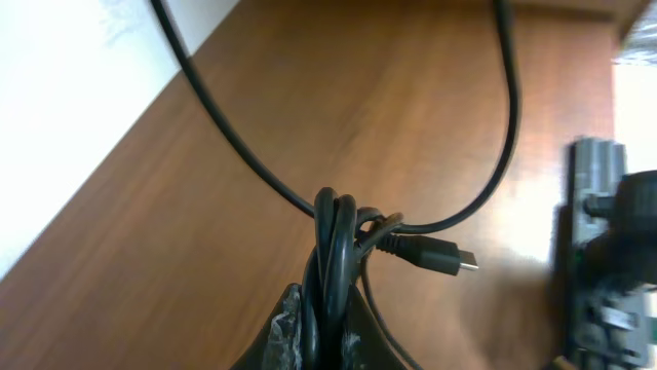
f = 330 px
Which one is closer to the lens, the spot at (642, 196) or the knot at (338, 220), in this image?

The knot at (338, 220).

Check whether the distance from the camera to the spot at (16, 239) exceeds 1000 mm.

No.

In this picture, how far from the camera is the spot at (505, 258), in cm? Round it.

43 cm.

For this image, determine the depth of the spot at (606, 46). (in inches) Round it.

24 in.

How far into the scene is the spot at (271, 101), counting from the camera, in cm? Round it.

62 cm.

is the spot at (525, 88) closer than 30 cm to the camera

No.

